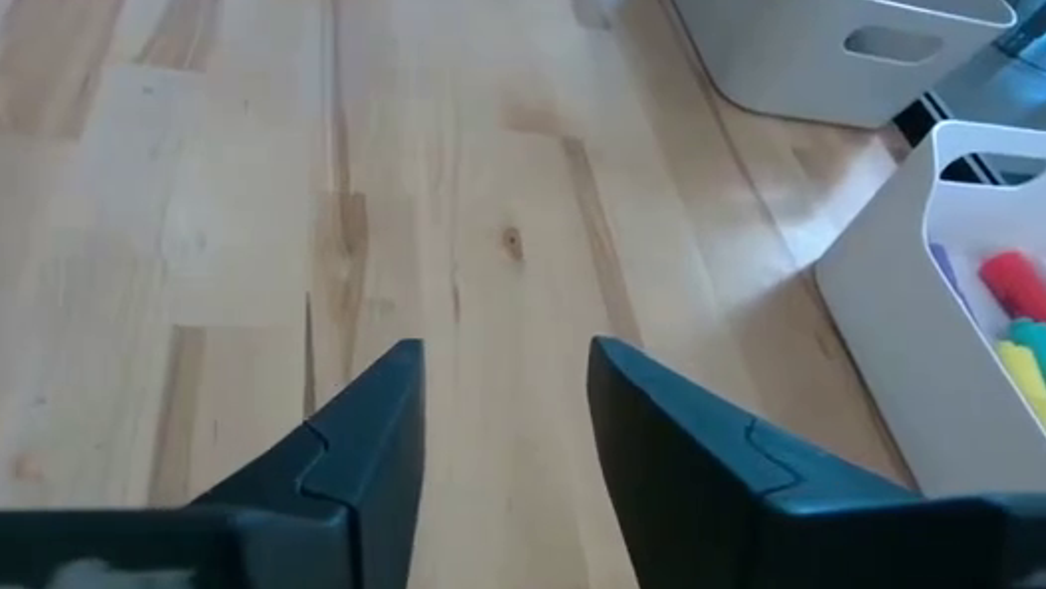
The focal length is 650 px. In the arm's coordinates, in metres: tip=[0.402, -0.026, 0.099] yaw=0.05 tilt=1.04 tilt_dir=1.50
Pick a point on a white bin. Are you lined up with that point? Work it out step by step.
White bin: at (830, 38)
Going straight down, the gripper lands at: (419, 549)
Gap right in the image ≈ 0.194 m
Gap up in the image ≈ 0.242 m
Image right, in the arm's axes = (cos(yaw), sin(yaw)) = (cos(0.05), sin(0.05)) = (0.999, 0.050)
Image up, in the arm's axes = (-sin(yaw), cos(yaw)) = (-0.050, 0.999)
Move = gap right × image right + gap up × image up = 0.194 × (0.999, 0.050) + 0.242 × (-0.050, 0.999) = (0.182, 0.251) m
New position = tip + move = (0.402, -0.026) + (0.182, 0.251) = (0.584, 0.225) m
Distance to move = √(0.182² + 0.251²) = 0.310 m
Lined up (within 0.02 m)? 0.310 ≥ 0.02, so no
